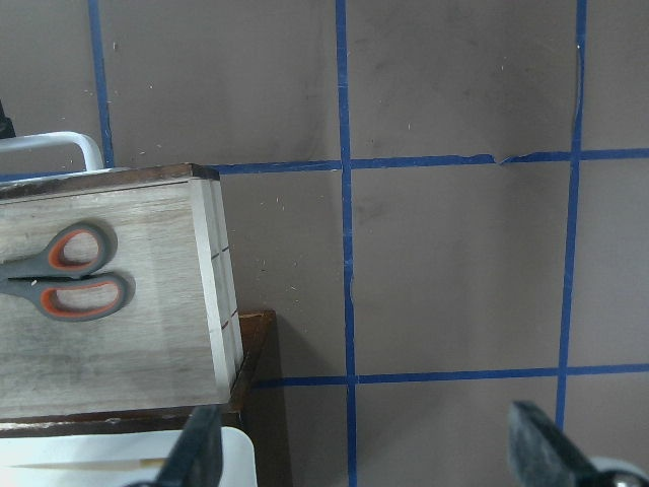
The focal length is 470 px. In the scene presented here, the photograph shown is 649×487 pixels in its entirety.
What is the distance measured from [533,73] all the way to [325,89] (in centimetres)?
21.1

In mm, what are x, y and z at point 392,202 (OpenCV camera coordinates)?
(71, -45, 495)

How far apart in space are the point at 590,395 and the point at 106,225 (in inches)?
21.09

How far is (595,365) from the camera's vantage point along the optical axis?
1.733ft

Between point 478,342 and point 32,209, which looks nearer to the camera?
point 32,209

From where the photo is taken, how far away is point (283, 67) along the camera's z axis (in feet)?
1.546

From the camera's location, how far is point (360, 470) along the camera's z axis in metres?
0.550

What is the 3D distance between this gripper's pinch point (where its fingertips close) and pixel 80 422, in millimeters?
234

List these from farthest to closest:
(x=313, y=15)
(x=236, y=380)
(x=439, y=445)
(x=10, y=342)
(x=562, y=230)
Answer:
1. (x=439, y=445)
2. (x=562, y=230)
3. (x=313, y=15)
4. (x=10, y=342)
5. (x=236, y=380)

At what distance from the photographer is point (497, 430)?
1.779 ft

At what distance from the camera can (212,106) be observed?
0.478m

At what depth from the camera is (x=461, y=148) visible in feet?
1.594

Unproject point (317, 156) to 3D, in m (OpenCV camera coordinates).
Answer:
(-0.008, -0.092, 0.487)

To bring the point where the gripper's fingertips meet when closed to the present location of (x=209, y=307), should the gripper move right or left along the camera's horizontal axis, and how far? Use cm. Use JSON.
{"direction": "left", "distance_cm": 9.5}

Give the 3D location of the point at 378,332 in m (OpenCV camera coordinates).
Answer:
(0.058, 0.096, 0.521)

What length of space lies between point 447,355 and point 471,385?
45mm

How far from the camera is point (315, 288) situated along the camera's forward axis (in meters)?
0.512

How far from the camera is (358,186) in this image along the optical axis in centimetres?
49.2

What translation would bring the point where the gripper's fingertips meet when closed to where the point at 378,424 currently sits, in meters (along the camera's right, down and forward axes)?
(0.049, 0.148, 0.380)

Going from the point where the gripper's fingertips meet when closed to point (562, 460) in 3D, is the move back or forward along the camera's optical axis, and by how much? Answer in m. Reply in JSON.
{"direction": "back", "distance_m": 0.049}

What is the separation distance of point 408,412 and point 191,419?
445 millimetres

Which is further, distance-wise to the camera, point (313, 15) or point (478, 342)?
point (478, 342)

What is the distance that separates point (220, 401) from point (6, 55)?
0.410 metres

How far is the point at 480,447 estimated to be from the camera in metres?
0.546

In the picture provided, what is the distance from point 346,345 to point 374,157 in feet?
0.679

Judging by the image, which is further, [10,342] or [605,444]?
[605,444]

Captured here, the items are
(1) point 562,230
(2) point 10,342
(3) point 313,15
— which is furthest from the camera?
(1) point 562,230
